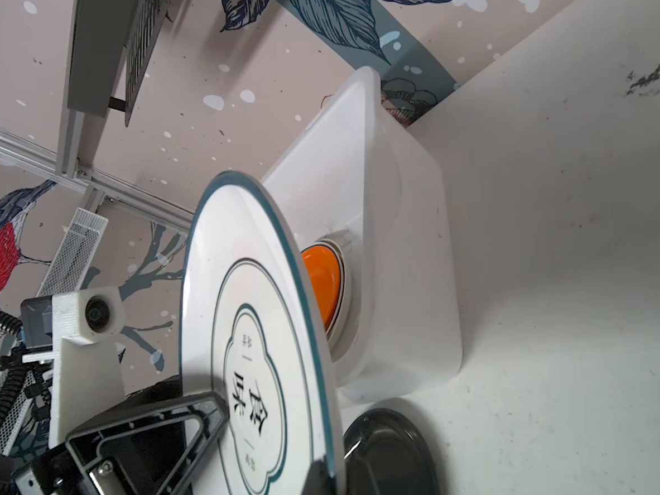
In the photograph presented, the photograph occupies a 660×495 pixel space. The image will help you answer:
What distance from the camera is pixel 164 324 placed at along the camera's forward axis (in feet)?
2.715

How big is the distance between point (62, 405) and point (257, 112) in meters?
0.508

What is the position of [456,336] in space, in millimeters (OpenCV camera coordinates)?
(119, 79, 347)

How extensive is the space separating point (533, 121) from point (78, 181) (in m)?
0.818

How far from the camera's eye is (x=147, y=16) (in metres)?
0.342

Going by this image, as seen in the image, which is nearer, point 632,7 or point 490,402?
point 490,402

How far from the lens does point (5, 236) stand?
70.8 cm

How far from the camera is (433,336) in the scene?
0.324 meters

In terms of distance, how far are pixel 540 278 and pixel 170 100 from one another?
59.6 cm

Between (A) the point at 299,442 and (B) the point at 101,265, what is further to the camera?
(B) the point at 101,265

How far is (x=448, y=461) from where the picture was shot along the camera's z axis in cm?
32.5

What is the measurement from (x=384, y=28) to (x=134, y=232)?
0.660m

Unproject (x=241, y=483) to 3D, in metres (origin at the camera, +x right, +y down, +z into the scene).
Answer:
(-0.039, 0.100, 0.166)

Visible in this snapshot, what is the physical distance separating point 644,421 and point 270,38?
0.541 meters

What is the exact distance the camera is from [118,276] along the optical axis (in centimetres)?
80.3

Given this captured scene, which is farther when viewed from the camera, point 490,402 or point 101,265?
point 101,265

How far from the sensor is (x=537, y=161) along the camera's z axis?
0.360m

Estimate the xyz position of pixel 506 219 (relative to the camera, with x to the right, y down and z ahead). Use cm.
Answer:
(17.4, -2.5, 36.7)

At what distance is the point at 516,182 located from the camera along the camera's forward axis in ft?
1.219

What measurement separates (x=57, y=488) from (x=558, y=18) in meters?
0.555

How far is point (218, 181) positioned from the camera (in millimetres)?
167

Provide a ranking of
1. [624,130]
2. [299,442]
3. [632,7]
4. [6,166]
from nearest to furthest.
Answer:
[299,442], [624,130], [632,7], [6,166]

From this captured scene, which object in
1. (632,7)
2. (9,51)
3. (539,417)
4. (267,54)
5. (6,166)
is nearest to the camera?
(539,417)
